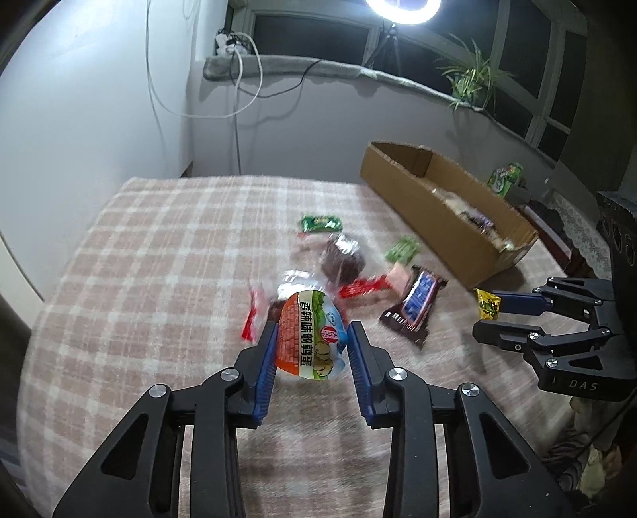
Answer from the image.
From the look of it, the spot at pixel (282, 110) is 22.7 in from the camera.
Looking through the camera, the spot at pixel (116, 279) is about 6.7 in away.
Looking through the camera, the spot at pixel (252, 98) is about 21.1 in away.
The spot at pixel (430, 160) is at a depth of 15.6 in.
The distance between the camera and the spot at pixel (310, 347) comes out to 3.8 in.
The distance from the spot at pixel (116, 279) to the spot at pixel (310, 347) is 7.7 in.
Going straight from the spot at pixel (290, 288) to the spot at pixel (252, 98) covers 24.5 in.
